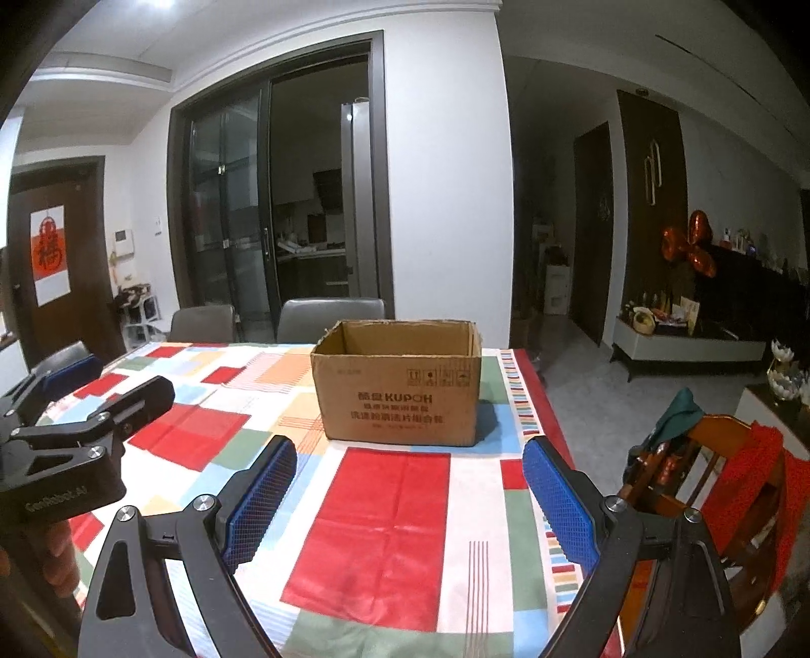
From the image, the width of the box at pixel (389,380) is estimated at 23.0 cm.
